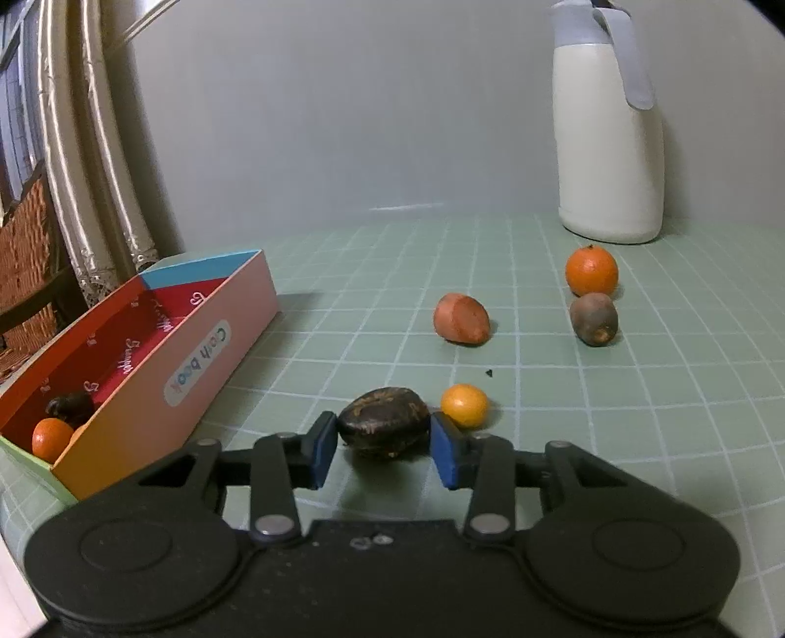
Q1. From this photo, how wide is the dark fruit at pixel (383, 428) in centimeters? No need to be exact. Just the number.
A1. 3

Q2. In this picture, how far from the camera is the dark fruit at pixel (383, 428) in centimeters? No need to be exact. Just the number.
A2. 13

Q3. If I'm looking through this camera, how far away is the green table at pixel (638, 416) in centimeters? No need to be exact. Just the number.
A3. 14

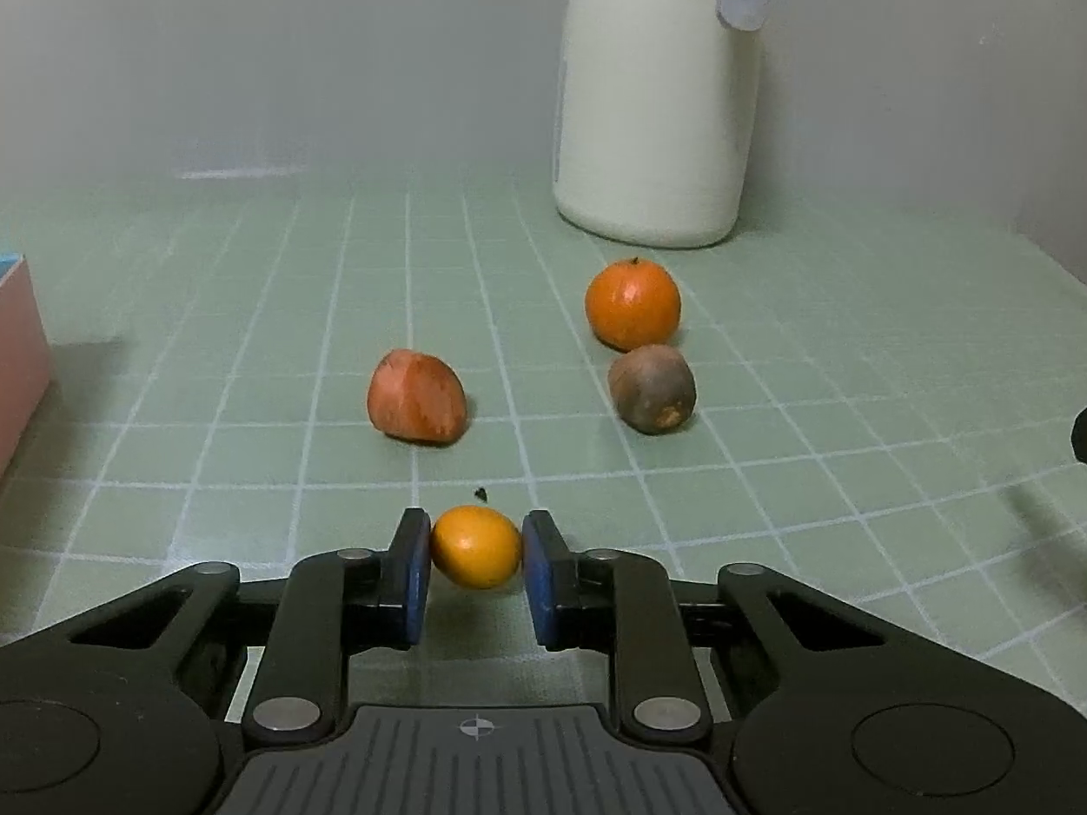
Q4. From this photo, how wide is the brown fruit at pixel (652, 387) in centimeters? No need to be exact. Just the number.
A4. 3

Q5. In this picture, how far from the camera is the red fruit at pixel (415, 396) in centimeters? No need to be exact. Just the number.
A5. 21

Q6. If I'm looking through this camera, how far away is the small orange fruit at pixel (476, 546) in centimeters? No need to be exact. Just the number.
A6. 14

